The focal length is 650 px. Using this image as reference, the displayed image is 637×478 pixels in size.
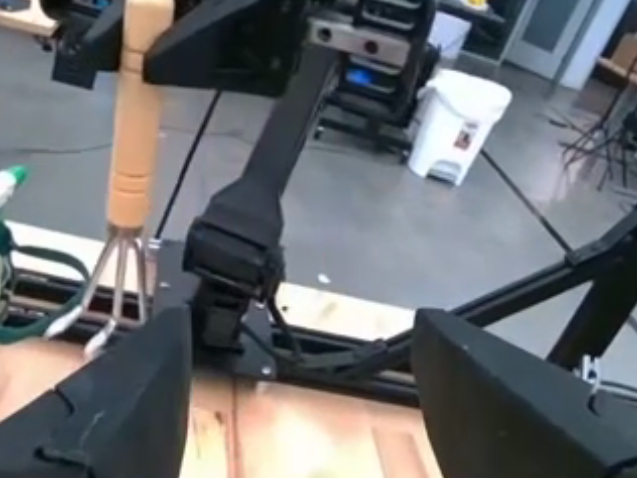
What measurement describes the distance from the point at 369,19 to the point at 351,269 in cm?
246.1

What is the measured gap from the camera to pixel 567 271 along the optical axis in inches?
24.90

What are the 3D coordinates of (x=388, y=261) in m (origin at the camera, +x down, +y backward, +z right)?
(0.095, -2.893, 0.294)

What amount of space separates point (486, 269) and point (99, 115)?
205.4 cm

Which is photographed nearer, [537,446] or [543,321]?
[537,446]

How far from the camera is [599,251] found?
626 millimetres

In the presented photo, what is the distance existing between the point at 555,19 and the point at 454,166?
2.54 meters

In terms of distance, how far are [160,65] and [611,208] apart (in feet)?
16.31

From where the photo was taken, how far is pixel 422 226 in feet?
11.01

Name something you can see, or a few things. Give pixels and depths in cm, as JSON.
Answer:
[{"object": "wooden-handled fork", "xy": [130, 144], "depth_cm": 24.1}]

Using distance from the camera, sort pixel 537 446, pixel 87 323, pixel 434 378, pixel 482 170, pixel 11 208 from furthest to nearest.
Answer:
pixel 482 170 → pixel 11 208 → pixel 87 323 → pixel 434 378 → pixel 537 446

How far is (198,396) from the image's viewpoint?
1.955ft

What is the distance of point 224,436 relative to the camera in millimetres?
564

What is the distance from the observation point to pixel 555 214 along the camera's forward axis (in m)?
4.21

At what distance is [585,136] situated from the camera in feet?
18.86

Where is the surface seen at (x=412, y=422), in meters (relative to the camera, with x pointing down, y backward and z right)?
(0.184, -0.671, 0.092)

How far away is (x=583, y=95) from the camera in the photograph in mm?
5892
